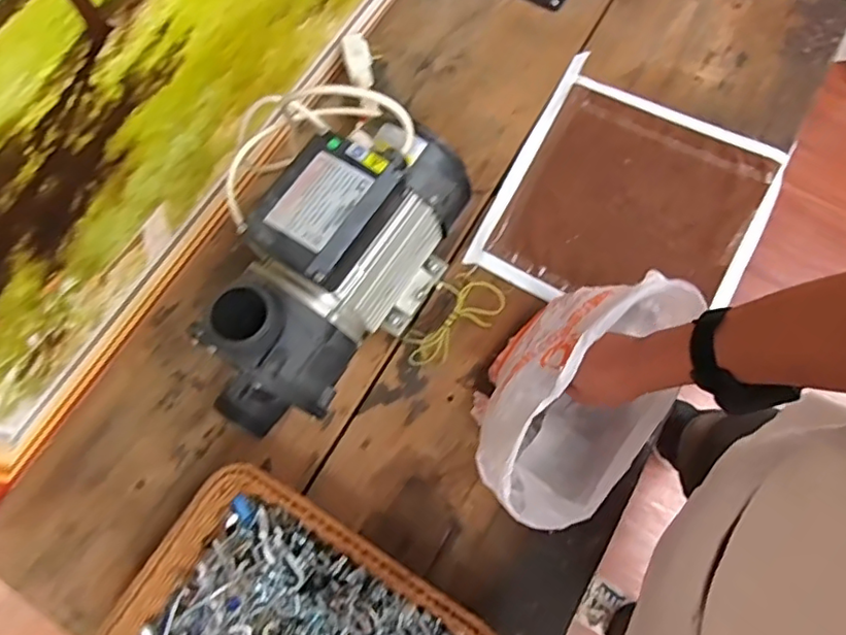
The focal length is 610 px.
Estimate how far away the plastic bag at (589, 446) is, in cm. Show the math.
Edge pixels: (687, 281), (515, 520)
Real size ≈ 29.2 cm
Size in pixels = √((687 − 515)² + (520 − 281)²) = 294 px
Distance = focal length × real size ÷ size in pixels = 610 × 29.2 ÷ 294 = 60.6 cm
